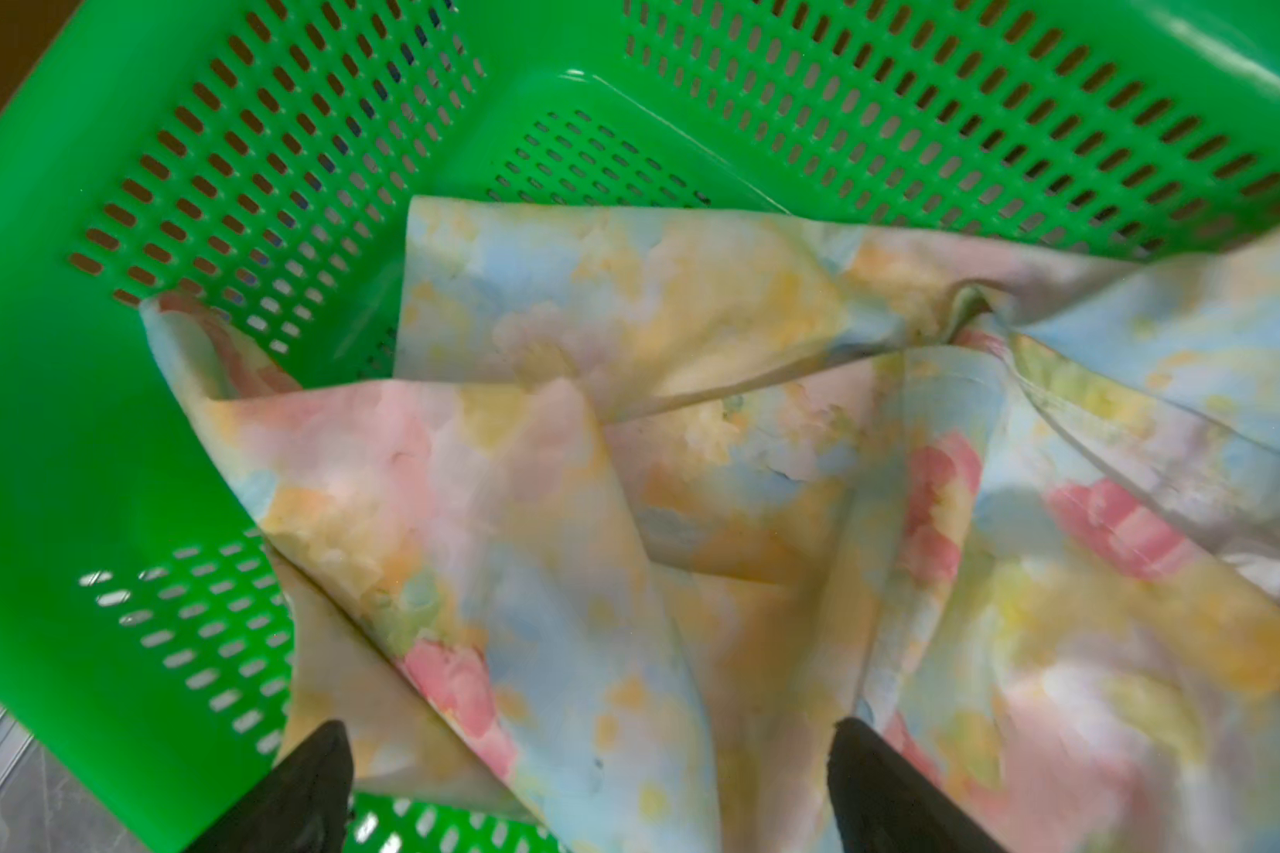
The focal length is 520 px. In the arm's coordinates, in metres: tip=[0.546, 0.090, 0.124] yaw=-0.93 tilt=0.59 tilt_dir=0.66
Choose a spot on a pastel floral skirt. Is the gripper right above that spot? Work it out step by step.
Pastel floral skirt: pixel (674, 481)
Where the gripper would land: (598, 711)
Offset right in the image ≈ 0.027 m
Offset up in the image ≈ 0.052 m
Image right, in the arm's axes = (cos(yaw), sin(yaw)) = (cos(-0.93), sin(-0.93)) = (0.598, -0.802)
Image up, in the arm's axes = (-sin(yaw), cos(yaw)) = (0.802, 0.598)
Move = offset right · image right + offset up · image up = 0.027 · (0.598, -0.802) + 0.052 · (0.802, 0.598) = (0.058, 0.009) m
New position = tip + move = (0.546, 0.090) + (0.058, 0.009) = (0.604, 0.099) m
Distance to move = √(0.058² + 0.009²) = 0.059 m
Lined up (within 0.02 m)? 0.059 ≥ 0.02, so no
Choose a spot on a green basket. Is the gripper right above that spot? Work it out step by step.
Green basket: pixel (32, 481)
Where the gripper would land: (598, 711)
Offset right in the image ≈ -0.137 m
Offset up in the image ≈ 0.049 m
Image right, in the arm's axes = (cos(yaw), sin(yaw)) = (cos(-0.93), sin(-0.93)) = (0.598, -0.802)
Image up, in the arm's axes = (-sin(yaw), cos(yaw)) = (0.802, 0.598)
Move = offset right · image right + offset up · image up = -0.137 · (0.598, -0.802) + 0.049 · (0.802, 0.598) = (-0.043, 0.139) m
New position = tip + move = (0.546, 0.090) + (-0.043, 0.139) = (0.503, 0.229) m
Distance to move = √((-0.043)² + 0.139²) = 0.145 m
Lined up (within 0.02 m)? 0.145 ≥ 0.02, so no
